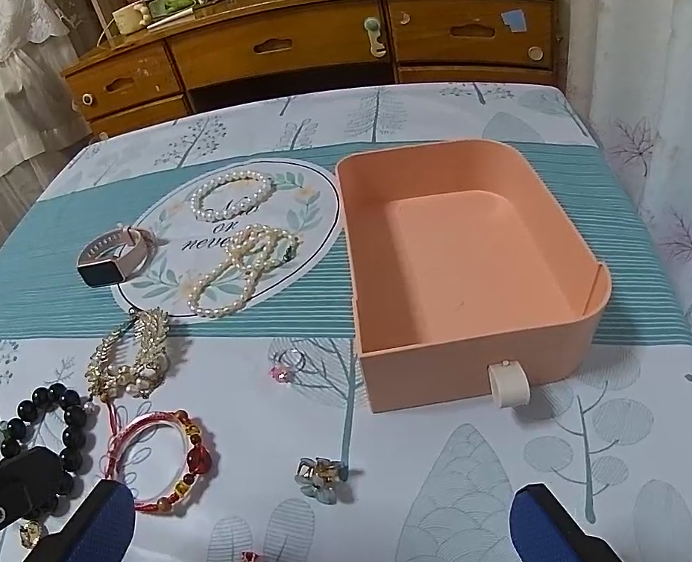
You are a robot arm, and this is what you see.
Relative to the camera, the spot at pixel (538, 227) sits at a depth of 281 mm.
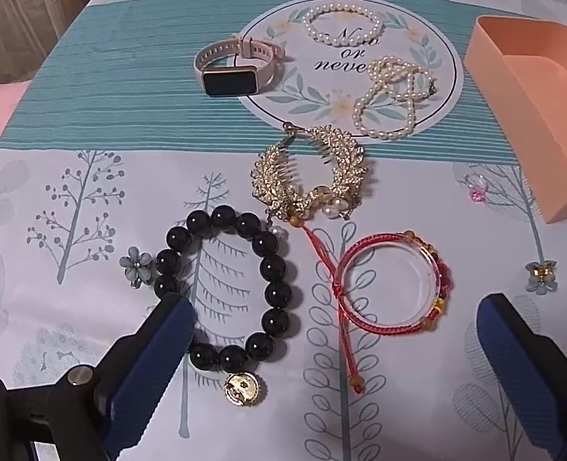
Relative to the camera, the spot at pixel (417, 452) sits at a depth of 164 mm.
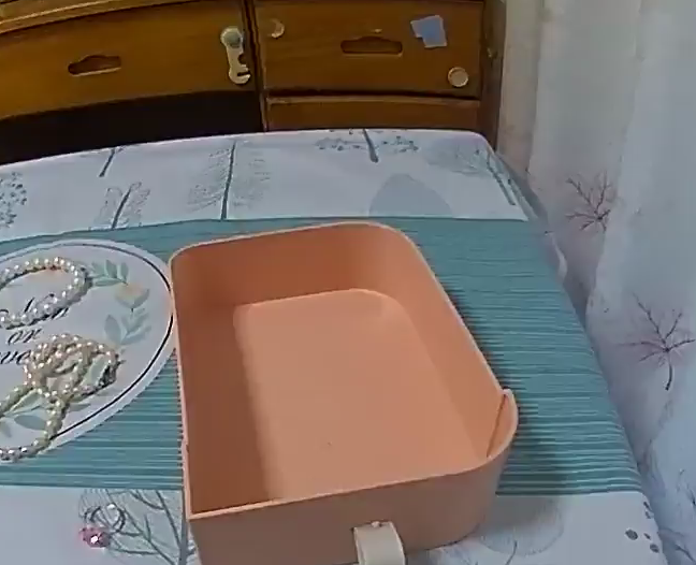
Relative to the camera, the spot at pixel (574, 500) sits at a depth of 275 mm.
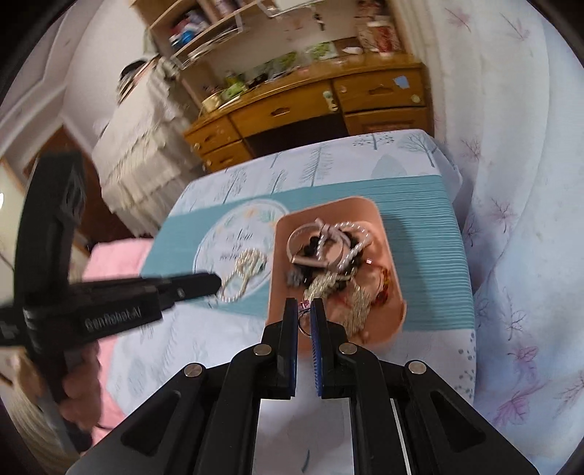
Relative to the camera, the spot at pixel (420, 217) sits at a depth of 261 mm.
